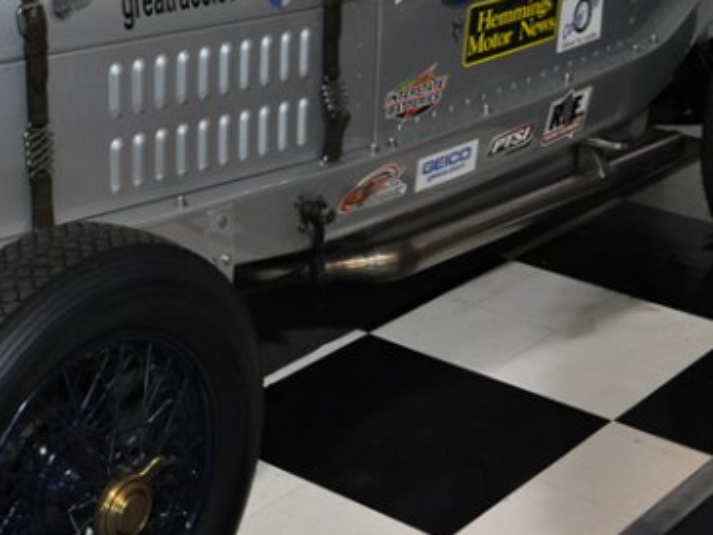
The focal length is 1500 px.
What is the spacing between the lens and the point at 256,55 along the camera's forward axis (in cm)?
274

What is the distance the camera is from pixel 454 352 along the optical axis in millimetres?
3336

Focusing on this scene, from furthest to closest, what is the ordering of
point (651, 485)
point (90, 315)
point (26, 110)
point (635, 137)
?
point (635, 137)
point (651, 485)
point (26, 110)
point (90, 315)

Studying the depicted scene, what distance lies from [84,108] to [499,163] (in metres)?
1.16

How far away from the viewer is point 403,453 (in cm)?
291

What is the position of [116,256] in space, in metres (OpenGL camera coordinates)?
(-0.32, 0.01, -1.97)

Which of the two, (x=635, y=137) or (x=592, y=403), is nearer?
(x=592, y=403)

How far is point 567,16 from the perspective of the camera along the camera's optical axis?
3.45 m

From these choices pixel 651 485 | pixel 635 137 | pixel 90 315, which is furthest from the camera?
pixel 635 137

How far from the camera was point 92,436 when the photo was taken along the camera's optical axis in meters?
2.05

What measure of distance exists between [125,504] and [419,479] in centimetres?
89

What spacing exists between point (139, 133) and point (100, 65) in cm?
16

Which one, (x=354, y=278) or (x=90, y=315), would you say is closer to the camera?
(x=90, y=315)

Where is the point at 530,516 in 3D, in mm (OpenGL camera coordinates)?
(302, -438, -2731)

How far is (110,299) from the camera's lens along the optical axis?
6.38ft

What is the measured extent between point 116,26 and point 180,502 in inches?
32.4

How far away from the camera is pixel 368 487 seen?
2.79 meters

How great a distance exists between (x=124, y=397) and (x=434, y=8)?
1.29 metres

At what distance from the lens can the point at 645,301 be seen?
365cm

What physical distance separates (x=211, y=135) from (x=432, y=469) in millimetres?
751

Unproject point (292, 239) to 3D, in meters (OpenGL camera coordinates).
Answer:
(-0.13, 0.05, -2.89)

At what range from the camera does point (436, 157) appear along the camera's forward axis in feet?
10.4

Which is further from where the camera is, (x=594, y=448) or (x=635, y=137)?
(x=635, y=137)
